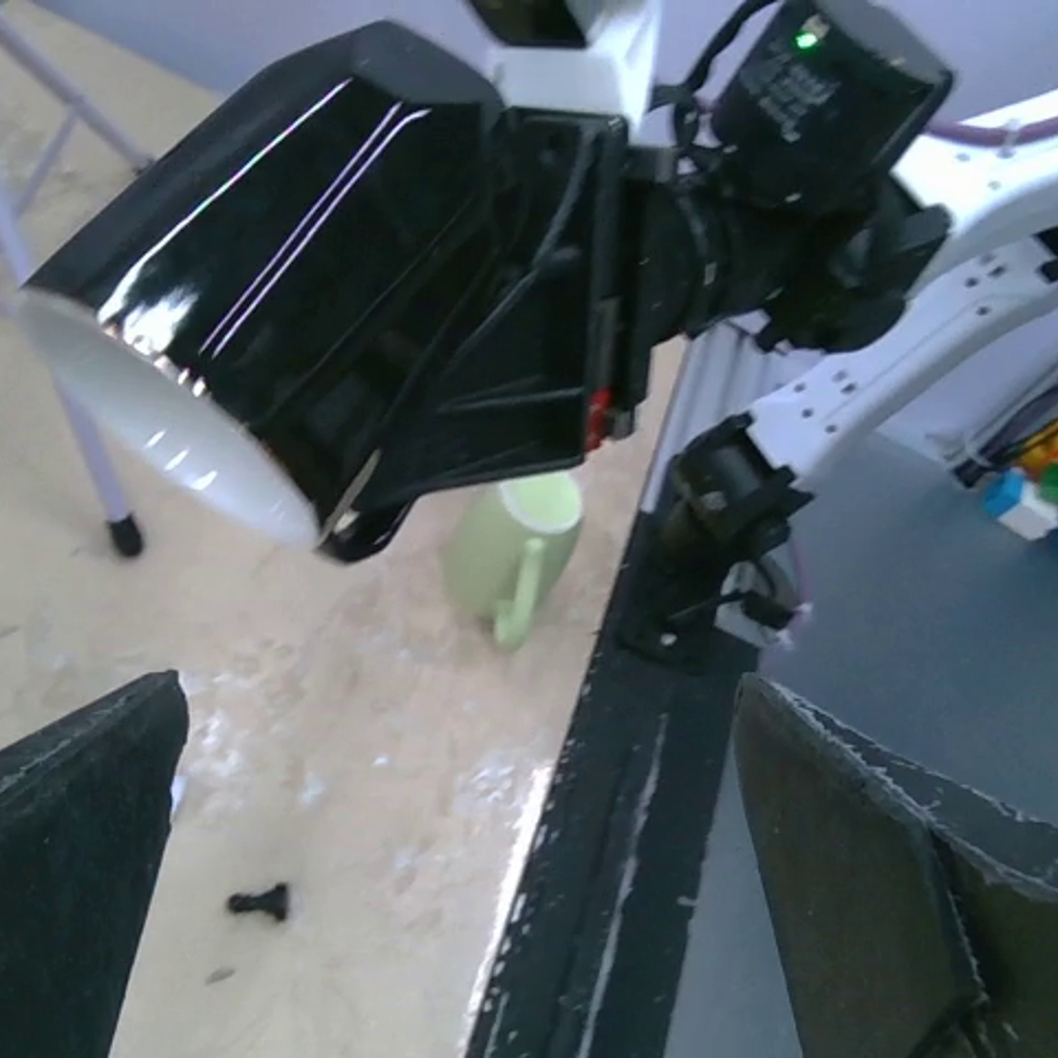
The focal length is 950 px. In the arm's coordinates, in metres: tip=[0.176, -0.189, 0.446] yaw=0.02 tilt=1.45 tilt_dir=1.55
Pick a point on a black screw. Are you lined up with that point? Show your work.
Black screw: pixel (270, 902)
Spot straight below the gripper: (238, 1036)
Error right in the picture ≈ 0.005 m
Error up in the picture ≈ 0.066 m
Picture right, in the arm's axes = (cos(yaw), sin(yaw)) = (cos(0.02), sin(0.02)) = (1.000, 0.020)
Picture up, in the arm's axes = (-sin(yaw), cos(yaw)) = (-0.020, 1.000)
Move = error right × picture right + error up × picture up = 0.005 × (1.000, 0.020) + 0.066 × (-0.020, 1.000) = (0.004, 0.066) m
Goal = tip + move = (0.176, -0.189) + (0.004, 0.066) = (0.180, -0.123) m
Distance to move = √(0.004² + 0.066²) = 0.066 m
Lined up (within 0.02 m)? 0.066 ≥ 0.02, so no
